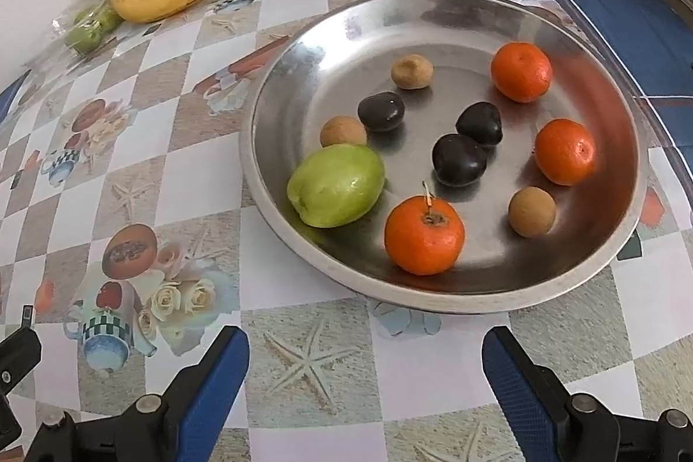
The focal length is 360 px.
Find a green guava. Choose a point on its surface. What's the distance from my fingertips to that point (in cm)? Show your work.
Where the fingertips would meet: pixel (365, 335), depth: about 12.9 cm
Green guava: pixel (336, 184), depth: about 15.9 cm
Forward = object depth - fingertip depth = 15.9 - 12.9 = 3.0 cm
Right of the fingertips: about -1.3 cm
Down from the fingertips: about -6.0 cm
Distance = sqrt(forward^2 + right^2 + down^2) = sqrt(3.0^2 + (-1.3)^2 + (-6.0)^2) = 6.8 cm
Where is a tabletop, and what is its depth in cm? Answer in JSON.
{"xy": [318, 443], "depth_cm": 14.7}
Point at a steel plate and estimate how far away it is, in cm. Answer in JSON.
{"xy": [300, 56], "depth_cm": 21.5}
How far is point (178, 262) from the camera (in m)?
0.194
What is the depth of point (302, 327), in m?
0.171
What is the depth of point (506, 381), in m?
0.088
